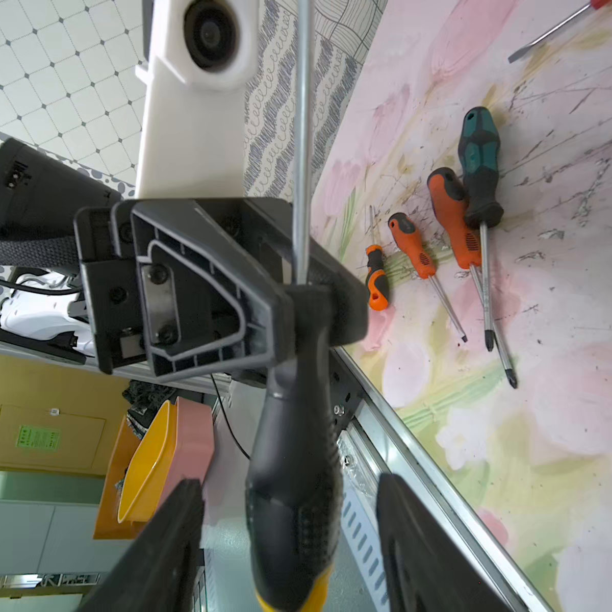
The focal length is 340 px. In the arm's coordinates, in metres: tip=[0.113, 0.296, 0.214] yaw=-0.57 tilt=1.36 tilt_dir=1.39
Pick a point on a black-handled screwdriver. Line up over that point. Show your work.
Black-handled screwdriver: pixel (294, 476)
Going straight down, the gripper lands at: (287, 494)
Error right in the picture: about 0.008 m
Error up in the picture: about 0.003 m
Picture right, in the arm's axes = (cos(yaw), sin(yaw)) = (cos(-0.57), sin(-0.57)) = (0.842, -0.540)
Picture up, in the arm's axes = (-sin(yaw), cos(yaw)) = (0.540, 0.842)
Move = error right * picture right + error up * picture up = 0.008 * (0.842, -0.540) + 0.003 * (0.540, 0.842) = (0.008, -0.002) m
Target = tip + move = (0.113, 0.296) + (0.008, -0.002) = (0.121, 0.294) m
Length of the move = sqrt(0.008^2 + (-0.002)^2) = 0.008 m
Lined up before moving (within 0.02 m)? 0.008 < 0.02, so yes
